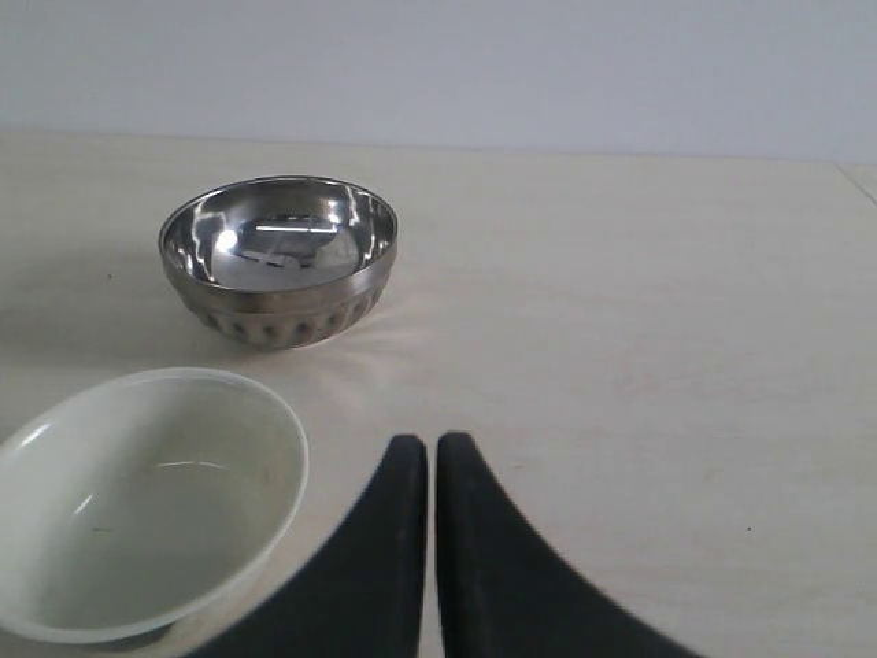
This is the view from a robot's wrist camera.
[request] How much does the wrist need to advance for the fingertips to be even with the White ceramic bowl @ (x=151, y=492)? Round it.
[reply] 16 cm
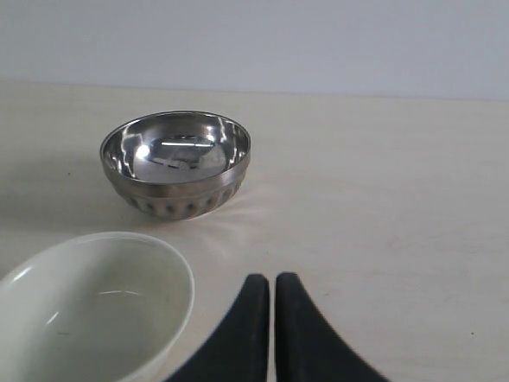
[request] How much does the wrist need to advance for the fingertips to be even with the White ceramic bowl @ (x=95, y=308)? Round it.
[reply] 16 cm
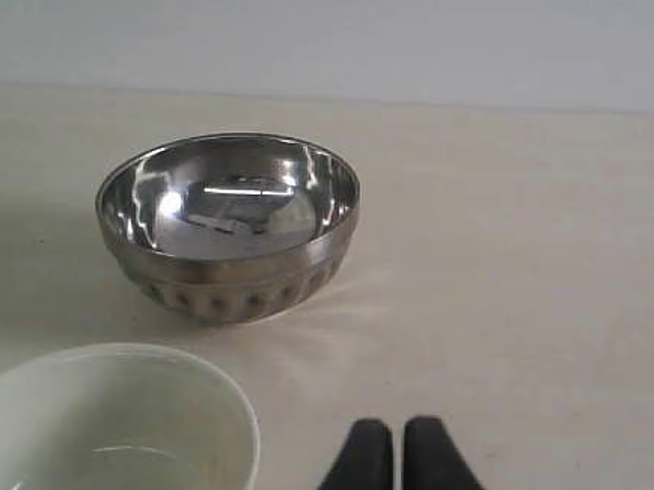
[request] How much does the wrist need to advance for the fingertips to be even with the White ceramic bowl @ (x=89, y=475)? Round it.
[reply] 16 cm
